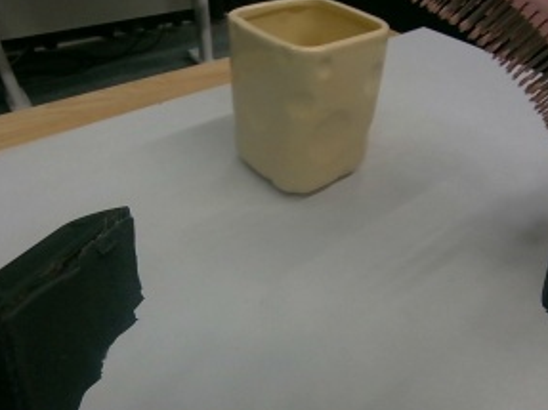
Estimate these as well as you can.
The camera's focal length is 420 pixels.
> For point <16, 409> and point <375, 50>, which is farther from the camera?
Point <375, 50>
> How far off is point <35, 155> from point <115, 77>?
~1.589 m
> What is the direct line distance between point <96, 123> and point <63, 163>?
~0.060 m
